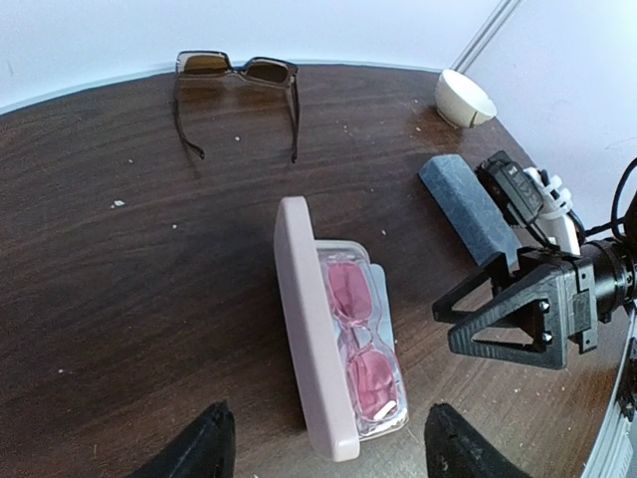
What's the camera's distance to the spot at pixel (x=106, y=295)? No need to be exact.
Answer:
The camera is 0.21 m from the spot at pixel (x=106, y=295).
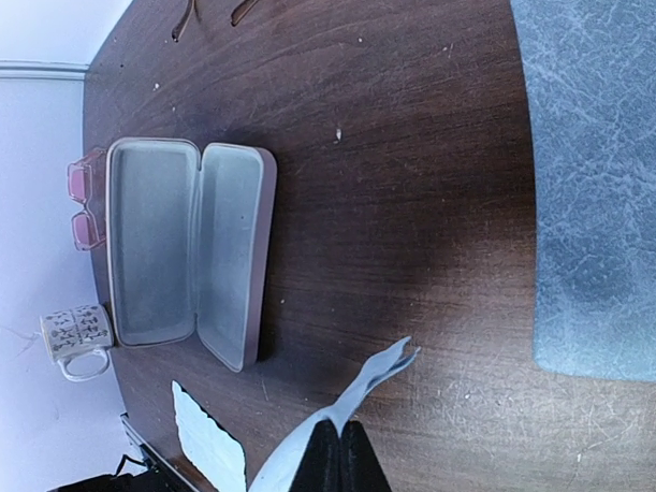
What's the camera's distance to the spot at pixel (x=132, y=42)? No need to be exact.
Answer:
The camera is 0.37 m from the spot at pixel (x=132, y=42).
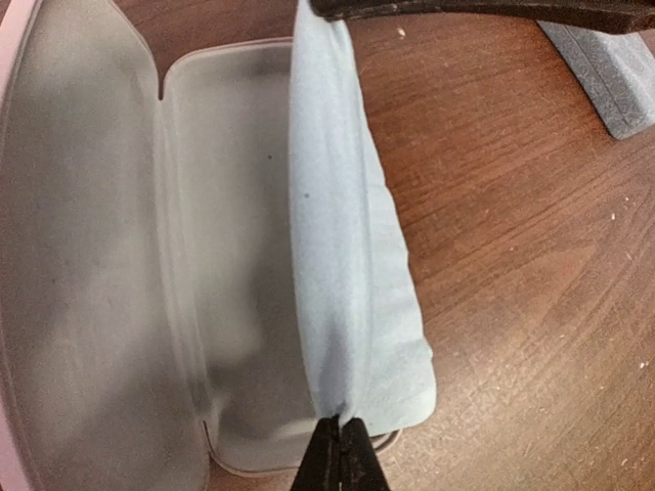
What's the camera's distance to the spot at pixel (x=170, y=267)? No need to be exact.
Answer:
The camera is 0.11 m from the spot at pixel (x=170, y=267).
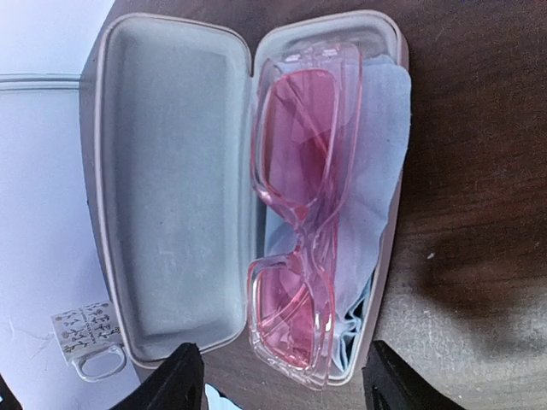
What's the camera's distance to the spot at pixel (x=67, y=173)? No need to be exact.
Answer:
The camera is 0.47 m from the spot at pixel (x=67, y=173).
